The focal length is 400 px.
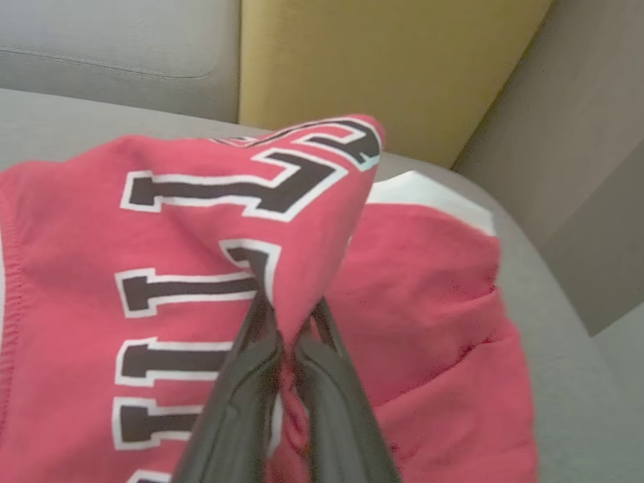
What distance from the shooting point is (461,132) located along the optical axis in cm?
53.5

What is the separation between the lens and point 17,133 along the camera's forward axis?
27.4 centimetres

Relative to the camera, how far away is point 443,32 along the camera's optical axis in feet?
1.426

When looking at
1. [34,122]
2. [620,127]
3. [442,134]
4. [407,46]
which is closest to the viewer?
[34,122]

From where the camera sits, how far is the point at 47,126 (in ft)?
0.958

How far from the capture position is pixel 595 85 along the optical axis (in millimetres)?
409

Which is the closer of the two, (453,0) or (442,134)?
(453,0)

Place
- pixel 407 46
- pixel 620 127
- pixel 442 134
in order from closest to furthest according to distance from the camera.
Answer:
pixel 620 127
pixel 407 46
pixel 442 134

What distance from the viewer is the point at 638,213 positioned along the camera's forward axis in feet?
1.366

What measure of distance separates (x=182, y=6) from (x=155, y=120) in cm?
37.3

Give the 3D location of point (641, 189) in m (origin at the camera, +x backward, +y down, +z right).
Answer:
(-0.402, -0.049, 0.305)

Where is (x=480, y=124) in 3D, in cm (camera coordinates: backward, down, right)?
(-54.0, -15.1, 20.4)

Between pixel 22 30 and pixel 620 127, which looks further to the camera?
pixel 22 30

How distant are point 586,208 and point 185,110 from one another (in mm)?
473

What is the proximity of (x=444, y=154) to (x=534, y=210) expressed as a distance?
0.475ft

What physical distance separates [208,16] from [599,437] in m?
0.712

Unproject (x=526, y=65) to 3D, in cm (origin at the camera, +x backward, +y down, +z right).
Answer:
(-48.1, -20.2, 23.4)

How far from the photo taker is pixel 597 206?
412 millimetres

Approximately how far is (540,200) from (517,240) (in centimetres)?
8.6

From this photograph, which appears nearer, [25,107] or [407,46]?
[25,107]

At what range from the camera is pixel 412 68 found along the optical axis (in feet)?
1.505

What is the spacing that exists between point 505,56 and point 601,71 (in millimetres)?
99

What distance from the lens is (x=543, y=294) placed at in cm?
34.6
